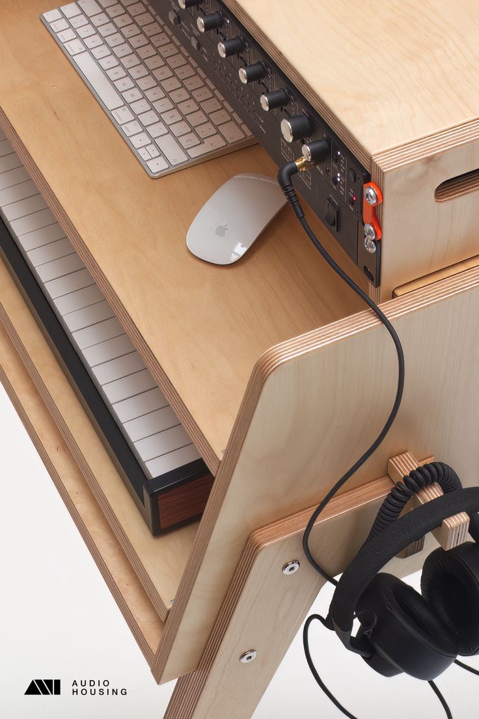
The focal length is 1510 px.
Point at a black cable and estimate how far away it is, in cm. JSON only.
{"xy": [390, 329], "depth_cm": 111.5}
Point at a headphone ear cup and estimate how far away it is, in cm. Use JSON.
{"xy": [404, 630], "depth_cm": 120.0}
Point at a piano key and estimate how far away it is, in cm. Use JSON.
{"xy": [162, 443], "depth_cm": 140.7}
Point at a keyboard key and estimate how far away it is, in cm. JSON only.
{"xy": [98, 81], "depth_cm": 149.7}
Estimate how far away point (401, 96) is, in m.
1.15
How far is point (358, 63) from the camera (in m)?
1.17
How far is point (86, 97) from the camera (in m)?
1.50
